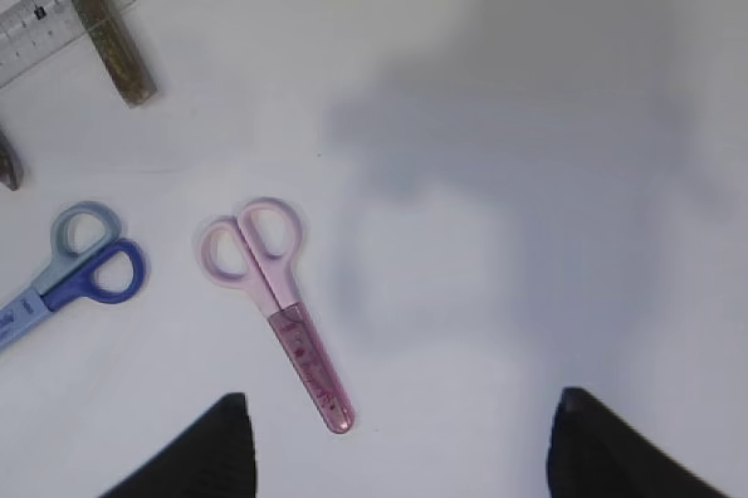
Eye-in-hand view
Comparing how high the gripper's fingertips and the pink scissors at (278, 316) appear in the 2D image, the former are lower.
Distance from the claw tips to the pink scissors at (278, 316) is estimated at 19.6 centimeters.
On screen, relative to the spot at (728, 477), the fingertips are higher.
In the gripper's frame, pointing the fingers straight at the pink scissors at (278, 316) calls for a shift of 5.7 centimeters left and 7.1 centimeters down.
